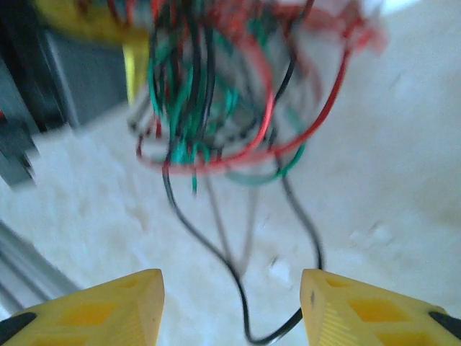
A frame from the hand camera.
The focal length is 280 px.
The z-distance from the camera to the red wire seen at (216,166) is 176 millimetres.
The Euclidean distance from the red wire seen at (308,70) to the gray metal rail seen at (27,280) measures 308 millimetres.
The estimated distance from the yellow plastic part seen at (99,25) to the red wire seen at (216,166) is 97 millimetres.
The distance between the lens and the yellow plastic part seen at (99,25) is 142 millimetres.
